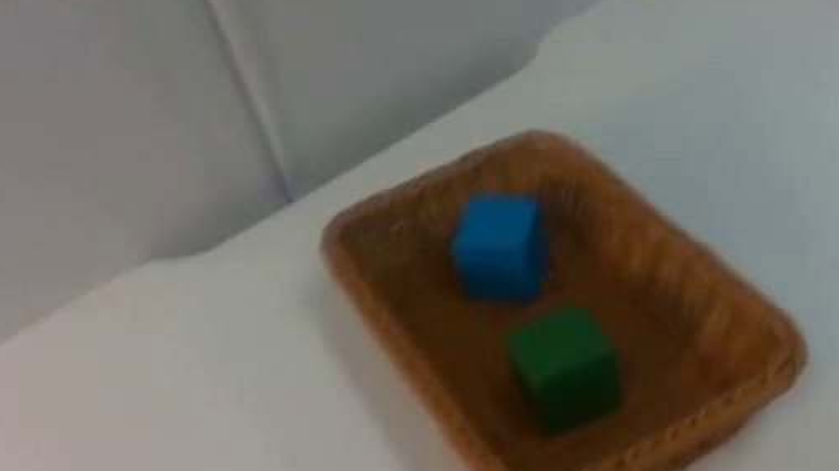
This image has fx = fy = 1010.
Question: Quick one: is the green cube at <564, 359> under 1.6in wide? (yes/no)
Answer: no

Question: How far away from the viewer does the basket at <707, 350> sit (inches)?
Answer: 24.2

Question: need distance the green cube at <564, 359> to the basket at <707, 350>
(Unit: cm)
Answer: 10.1

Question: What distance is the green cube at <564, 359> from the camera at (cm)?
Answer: 56.8

